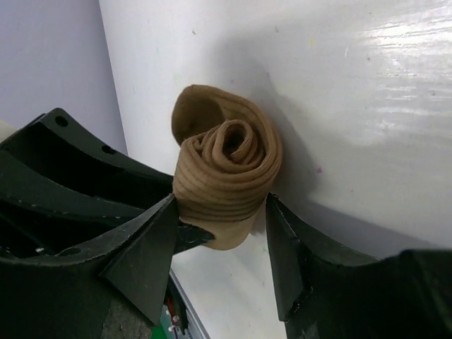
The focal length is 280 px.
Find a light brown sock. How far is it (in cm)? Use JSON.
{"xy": [228, 166], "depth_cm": 13.0}
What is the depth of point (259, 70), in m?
0.147
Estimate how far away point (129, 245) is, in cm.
8.3
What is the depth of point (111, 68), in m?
0.660
